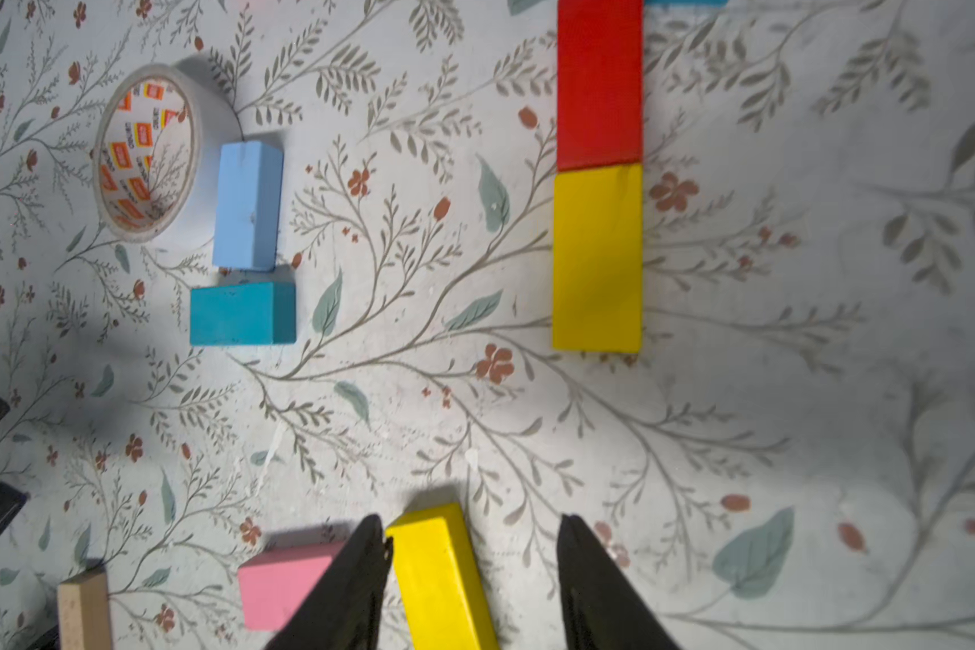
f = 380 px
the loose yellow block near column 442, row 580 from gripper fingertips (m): 0.074
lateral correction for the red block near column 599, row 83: right
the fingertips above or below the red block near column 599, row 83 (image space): below
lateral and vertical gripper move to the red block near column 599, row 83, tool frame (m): right: 0.043; up: 0.097
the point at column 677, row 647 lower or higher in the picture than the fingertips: lower
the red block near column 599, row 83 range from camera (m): 0.136
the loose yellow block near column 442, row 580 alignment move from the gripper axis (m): left: 0.014; down: 0.067
